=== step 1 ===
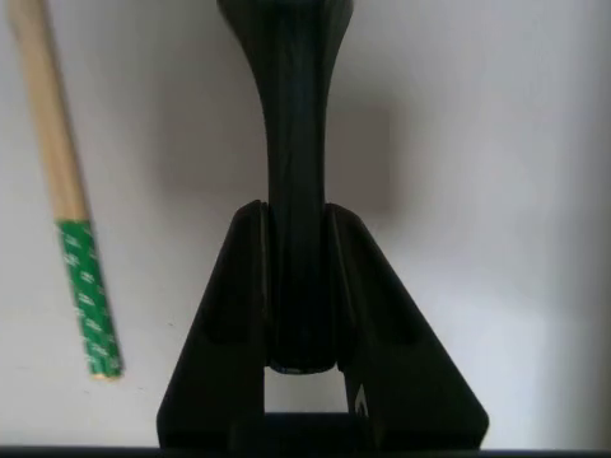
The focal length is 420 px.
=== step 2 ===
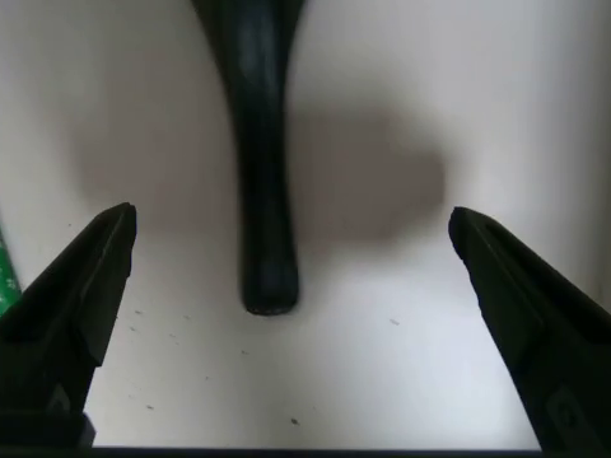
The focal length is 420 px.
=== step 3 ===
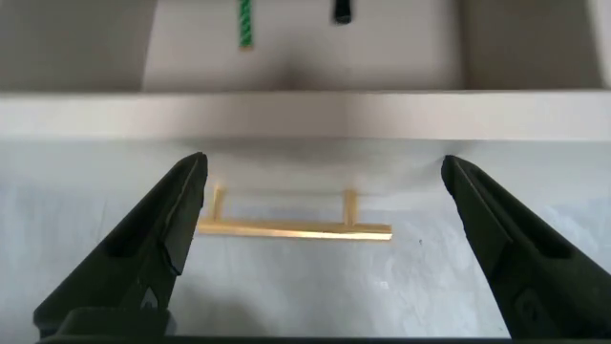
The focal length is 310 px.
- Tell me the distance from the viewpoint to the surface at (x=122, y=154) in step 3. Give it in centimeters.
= 14
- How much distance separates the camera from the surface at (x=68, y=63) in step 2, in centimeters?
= 13
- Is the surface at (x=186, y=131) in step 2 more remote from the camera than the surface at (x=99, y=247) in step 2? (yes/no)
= Yes
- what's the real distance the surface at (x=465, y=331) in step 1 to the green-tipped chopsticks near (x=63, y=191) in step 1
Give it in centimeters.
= 18
